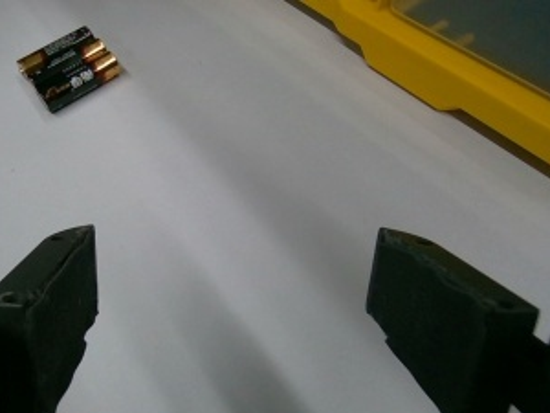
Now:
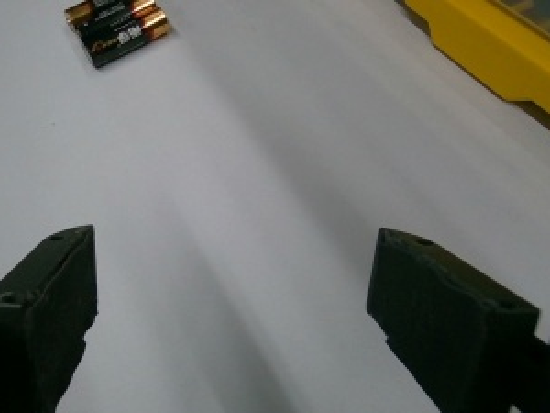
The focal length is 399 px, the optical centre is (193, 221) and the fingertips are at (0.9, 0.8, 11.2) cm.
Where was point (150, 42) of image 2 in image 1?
[102, 84]
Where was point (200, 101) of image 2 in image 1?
[156, 136]
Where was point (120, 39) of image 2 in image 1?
[73, 84]
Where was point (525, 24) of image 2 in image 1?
[444, 42]
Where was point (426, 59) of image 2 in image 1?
[363, 79]
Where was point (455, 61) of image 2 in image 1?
[389, 78]
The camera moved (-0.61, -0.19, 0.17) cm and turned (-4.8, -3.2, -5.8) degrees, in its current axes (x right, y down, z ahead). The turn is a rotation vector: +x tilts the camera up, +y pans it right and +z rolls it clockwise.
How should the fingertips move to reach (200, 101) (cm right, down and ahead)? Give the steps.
Match in image 1: (156, 136)
Lens distortion: small
Without the rotation = (156, 136) rotated by (4.8, 3.2, 5.8) degrees = (188, 98)
Parallax in x = 188 - 200 = -12 px
Pixels from centre = 188 - 193 = -5 px
Depth = (focal length × move right - pixels from centre × move ahead) / parallax = (399 × (-0.61) - (-5) × 0.17) / (-12) = (-243.39 - (-0.85)) / (-12) = -242.54 / (-12) = 20.2 cm
Right of the camera = (x - centre x) × depth / focal length = (200 - 193) × 20.2 / 399 = 0.4 cm
Down from the camera = (y - centre y) × depth / focal length = (101 - 221) × 20.2 / 399 = -6.1 cm
From the fingertips = (right, down, depth) - fingertips = (0.4, -6.1, 20.2) - (0.9, 0.8, 11.2) = (-0.5, -6.9, 9.0) cm
If I closed now, would that point be between the fingertips? no
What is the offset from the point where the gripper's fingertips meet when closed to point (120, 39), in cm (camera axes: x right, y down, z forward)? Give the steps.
Match in image 1: (73, 84)
Lens distortion: small
Without the rotation = (73, 84) rotated by (4.8, 3.2, 5.8) degrees = (110, 37)
Parallax in x = 110 - 120 = -10 px
Pixels from centre = 110 - 193 = -83 px
Depth = (focal length × move right - pixels from centre × move ahead) / parallax = (399 × (-0.61) - (-83) × 0.17) / (-10) = (-243.39 - (-14.11)) / (-10) = -229.28 / (-10) = 22.9 cm
Right of the camera = (x - centre x) × depth / focal length = (120 - 193) × 22.9 / 399 = -4.2 cm
Down from the camera = (y - centre y) × depth / focal length = (39 - 221) × 22.9 / 399 = -10.4 cm
From the fingertips = (right, down, depth) - fingertips = (-4.2, -10.4, 22.9) - (0.9, 0.8, 11.2) = (-5.1, -11.2, 11.7) cm
If I closed now, would that point be between the fingertips? no
